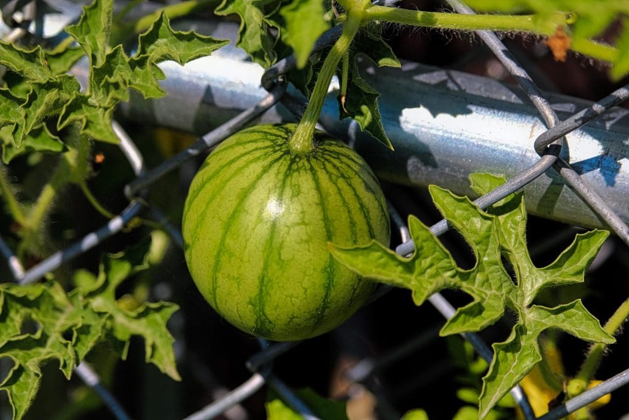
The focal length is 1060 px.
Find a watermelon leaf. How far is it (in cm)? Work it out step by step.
Position in the image: (361, 88)
Endpoints: (363, 130), (371, 24)
Size in pixels = √((371 − 363)² + (130 − 24)²) = 106 px
True size ≈ 3.2 cm
Distance = focal length × true size / size in pixels = 1060 × 3.2 / 106 = 32.0 cm
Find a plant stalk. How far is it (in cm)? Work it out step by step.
Position in the image: (468, 21)
Endpoints: (365, 15), (565, 24)
Size in pixels = √((565 − 365)² + (24 − 15)²) = 200 px
True size ≈ 5.6 cm
Distance = focal length × true size / size in pixels = 1060 × 5.6 / 200 = 29.7 cm
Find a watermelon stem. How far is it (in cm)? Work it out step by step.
Position in the image: (322, 83)
Endpoints: (295, 152), (358, 7)
Size in pixels = √((358 − 295)² + (152 − 7)²) = 158 px
True size ≈ 4.5 cm
Distance = focal length × true size / size in pixels = 1060 × 4.5 / 158 = 30.2 cm
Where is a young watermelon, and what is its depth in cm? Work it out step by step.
Position in the image: (281, 232)
Endpoints: (275, 339), (286, 124)
Size in pixels = √((286 − 275)² + (339 − 124)²) = 215 px
True size ≈ 6.3 cm
Distance = focal length × true size / size in pixels = 1060 × 6.3 / 215 = 31.1 cm
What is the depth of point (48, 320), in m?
0.359
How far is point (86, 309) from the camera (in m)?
0.357
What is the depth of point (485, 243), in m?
0.300
